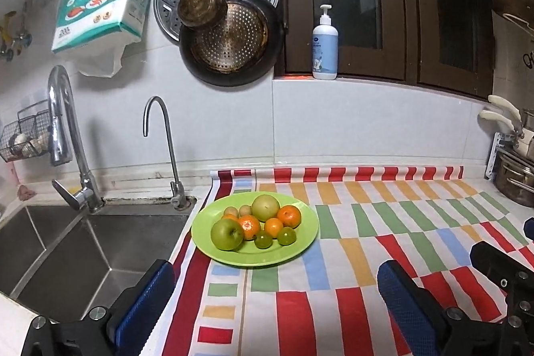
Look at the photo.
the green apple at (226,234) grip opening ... 5.0 cm.
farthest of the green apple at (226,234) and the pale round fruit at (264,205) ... The pale round fruit.
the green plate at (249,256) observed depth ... 35.6 cm.
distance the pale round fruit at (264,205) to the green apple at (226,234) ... 10.4 cm.
